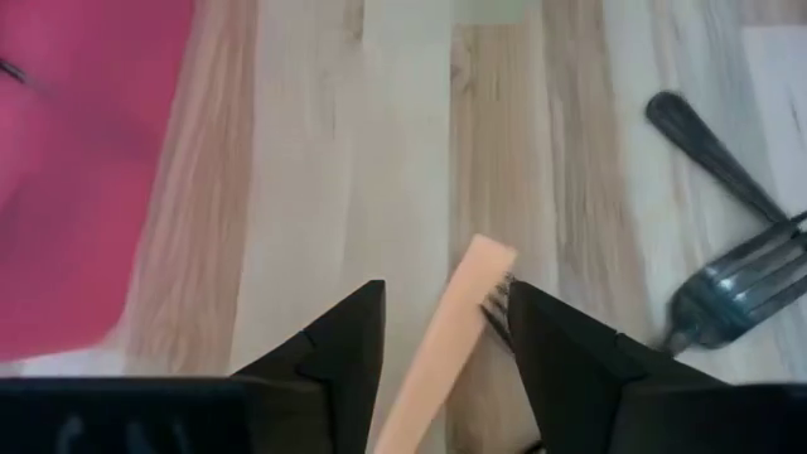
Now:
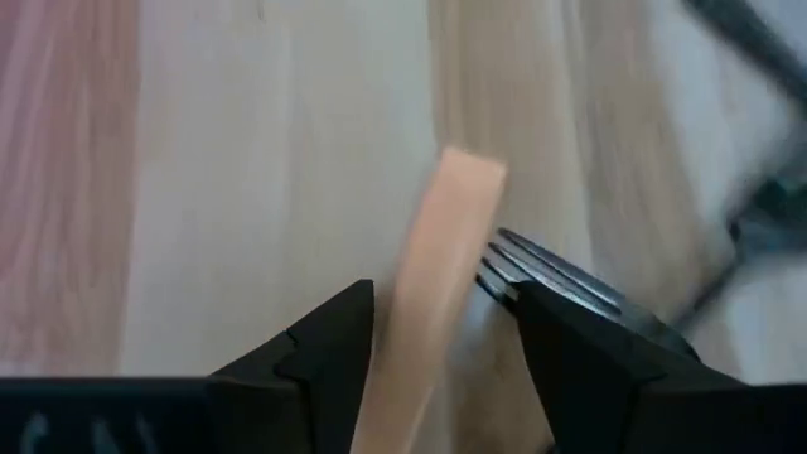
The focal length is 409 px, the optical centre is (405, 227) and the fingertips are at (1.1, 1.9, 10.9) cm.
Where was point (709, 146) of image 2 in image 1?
[662, 238]
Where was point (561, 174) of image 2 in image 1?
[541, 251]
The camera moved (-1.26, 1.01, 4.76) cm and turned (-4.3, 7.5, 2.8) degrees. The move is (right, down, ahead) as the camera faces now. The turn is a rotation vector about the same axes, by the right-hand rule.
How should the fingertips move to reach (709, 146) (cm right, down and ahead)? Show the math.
In image 1: (662, 238)
Lens distortion: small
With the camera's turn undone = (662, 238) rotated by (4.3, -7.5, -2.8) degrees = (593, 197)
Shift in x = 593 − 709 = -116 px
Pixels from centre = 593 − 405 = 188 px
Depth = (focal length × move right − pixels from centre × move ahead) / shift = (409 × (-1.26) − 188 × 4.76) / (-116) = (-515.34 − 894.88) / (-116) = -1410.22 / (-116) = 12.2 cm
Right of the camera = (x − centre x) × depth / focal length = (709 − 405) × 12.2 / 409 = 9.1 cm
Down from the camera = (y − centre y) × depth / focal length = (146 − 227) × 12.2 / 409 = -2.4 cm
From the fingertips = (right, down, depth) − fingertips = (9.1, -2.4, 12.2) − (1.1, 1.9, 10.9) = (8.0, -4.3, 1.3) cm
Between the fingers? no
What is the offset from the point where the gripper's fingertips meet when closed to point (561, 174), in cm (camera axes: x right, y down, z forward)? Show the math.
In image 1: (541, 251)
Lens distortion: small
With the camera's turn undone = (541, 251) rotated by (4.3, -7.5, -2.8) degrees = (484, 215)
Shift in x = 484 − 561 = -77 px
Pixels from centre = 484 − 405 = 79 px
Depth = (focal length × move right − pixels from centre × move ahead) / shift = (409 × (-1.26) − 79 × 4.76) / (-77) = (-515.34 − 376.04) / (-77) = -891.38 / (-77) = 11.6 cm
Right of the camera = (x − centre x) × depth / focal length = (561 − 405) × 11.6 / 409 = 4.4 cm
Down from the camera = (y − centre y) × depth / focal length = (174 − 227) × 11.6 / 409 = -1.5 cm
From the fingertips = (right, down, depth) − fingertips = (4.4, -1.5, 11.6) − (1.1, 1.9, 10.9) = (3.3, -3.4, 0.7) cm
Between the fingers? no
